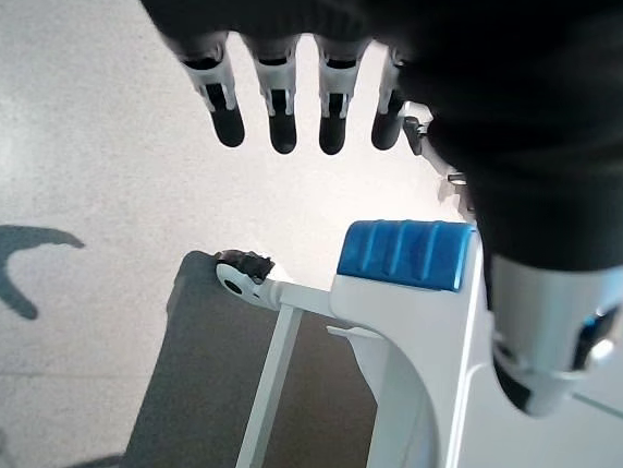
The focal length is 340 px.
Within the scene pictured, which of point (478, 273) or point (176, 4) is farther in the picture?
point (478, 273)

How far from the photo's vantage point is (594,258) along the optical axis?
5.5 centimetres

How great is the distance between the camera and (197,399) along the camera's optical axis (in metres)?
0.58

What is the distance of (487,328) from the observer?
22.1 cm

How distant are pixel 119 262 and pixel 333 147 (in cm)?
42.3

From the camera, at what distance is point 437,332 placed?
23.1 cm

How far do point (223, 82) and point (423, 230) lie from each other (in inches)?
7.36

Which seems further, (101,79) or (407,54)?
(101,79)

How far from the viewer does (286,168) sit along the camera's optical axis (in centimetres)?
77.1

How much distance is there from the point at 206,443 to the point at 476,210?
676 mm

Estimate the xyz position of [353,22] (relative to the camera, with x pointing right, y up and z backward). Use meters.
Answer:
(0.008, 0.042, -0.072)

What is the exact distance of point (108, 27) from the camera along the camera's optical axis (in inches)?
20.93

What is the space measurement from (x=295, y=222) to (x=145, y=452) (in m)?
0.51

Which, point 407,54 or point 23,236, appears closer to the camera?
point 407,54

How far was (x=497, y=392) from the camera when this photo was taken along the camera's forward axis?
0.20m

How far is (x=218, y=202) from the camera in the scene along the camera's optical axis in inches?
25.32

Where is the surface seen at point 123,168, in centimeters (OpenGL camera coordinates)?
(-28.2, 9.7, -53.3)
